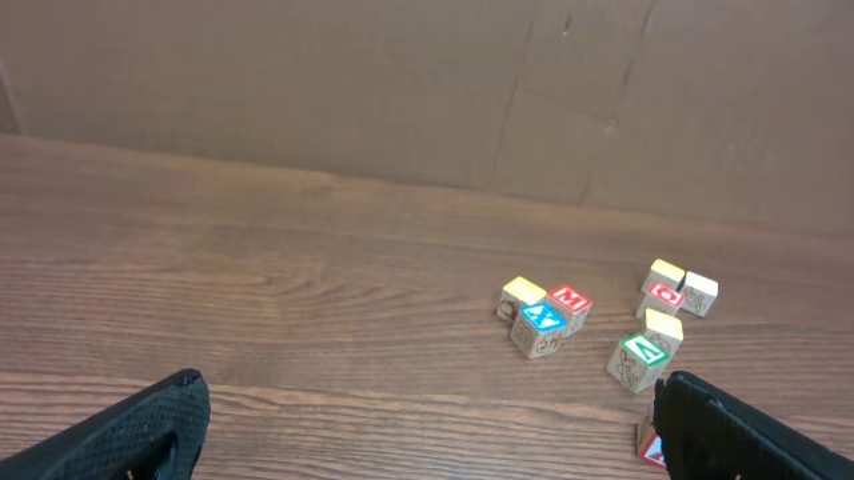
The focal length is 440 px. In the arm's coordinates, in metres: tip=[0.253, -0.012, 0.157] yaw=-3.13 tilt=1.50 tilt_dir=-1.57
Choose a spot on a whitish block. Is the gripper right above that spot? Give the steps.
Whitish block: pixel (701, 287)
Where the gripper would land: below the picture
Gap right in the picture ~ 0.303 m
Gap up in the picture ~ 0.293 m
Picture right, in the arm's axes = (cos(yaw), sin(yaw)) = (cos(-3.13), sin(-3.13)) = (-1.000, -0.012)
Picture up, in the arm's axes = (-sin(yaw), cos(yaw)) = (0.012, -1.000)
Move = gap right * picture right + gap up * picture up = 0.303 * (-1.000, -0.012) + 0.293 * (0.012, -1.000) = (-0.299, -0.297) m
Goal = tip + move = (0.253, -0.012) + (-0.299, -0.297) = (-0.046, -0.309) m
Distance to move = sqrt((-0.299)**2 + (-0.297)**2) = 0.421 m
Lined up (within 0.02 m)? 0.421 >= 0.02, so no
